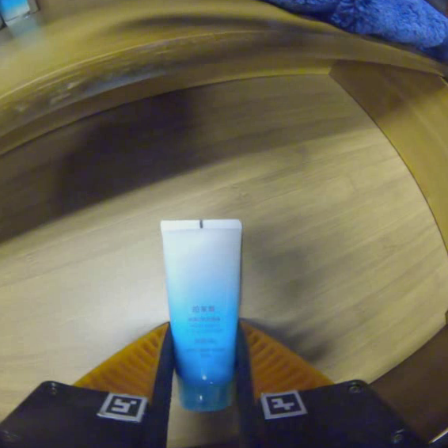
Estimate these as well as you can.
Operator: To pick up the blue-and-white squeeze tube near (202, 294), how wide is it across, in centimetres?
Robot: 3.5 centimetres.
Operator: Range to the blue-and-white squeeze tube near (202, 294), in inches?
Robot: 4.8 inches.
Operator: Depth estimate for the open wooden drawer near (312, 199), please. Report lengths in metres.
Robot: 0.181 metres.
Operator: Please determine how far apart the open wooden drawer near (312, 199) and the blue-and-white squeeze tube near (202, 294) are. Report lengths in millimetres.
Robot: 118 millimetres.
